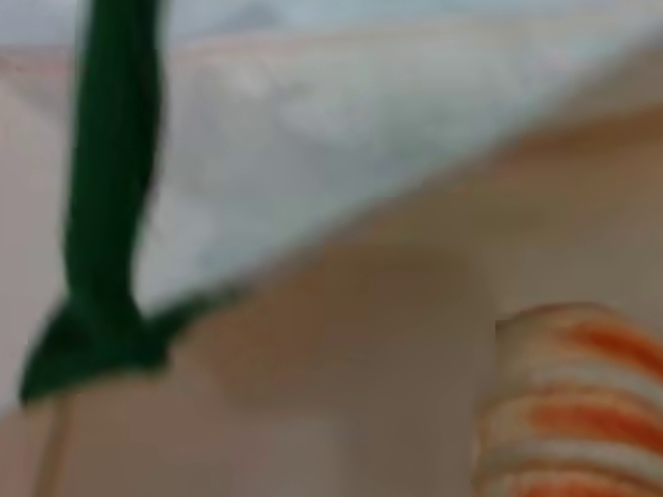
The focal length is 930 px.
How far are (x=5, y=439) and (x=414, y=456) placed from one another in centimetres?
12.4

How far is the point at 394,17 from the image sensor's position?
0.41 meters

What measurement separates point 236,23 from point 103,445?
7.81 inches

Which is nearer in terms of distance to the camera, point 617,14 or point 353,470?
point 353,470

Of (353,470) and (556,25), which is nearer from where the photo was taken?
(353,470)

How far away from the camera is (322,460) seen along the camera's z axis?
286mm

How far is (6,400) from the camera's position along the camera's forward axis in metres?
0.30

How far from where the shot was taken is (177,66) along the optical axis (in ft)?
1.28

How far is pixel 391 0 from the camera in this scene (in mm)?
415

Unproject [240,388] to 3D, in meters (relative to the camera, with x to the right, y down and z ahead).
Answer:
(-0.029, 0.045, 0.301)

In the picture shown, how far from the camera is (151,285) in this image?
12.83 inches

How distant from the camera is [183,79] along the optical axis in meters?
0.39

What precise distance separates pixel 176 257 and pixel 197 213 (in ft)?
0.07

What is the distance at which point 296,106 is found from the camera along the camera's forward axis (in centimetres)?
37.5

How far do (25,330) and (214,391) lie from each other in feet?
0.22

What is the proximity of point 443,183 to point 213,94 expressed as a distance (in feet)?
0.34

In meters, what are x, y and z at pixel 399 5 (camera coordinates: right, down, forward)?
(0.030, -0.109, 0.413)

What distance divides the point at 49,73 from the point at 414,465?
22.2cm

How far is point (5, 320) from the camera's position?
318 millimetres

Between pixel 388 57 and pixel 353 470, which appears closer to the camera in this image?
pixel 353 470

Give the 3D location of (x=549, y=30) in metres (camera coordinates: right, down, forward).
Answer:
(0.095, -0.095, 0.399)
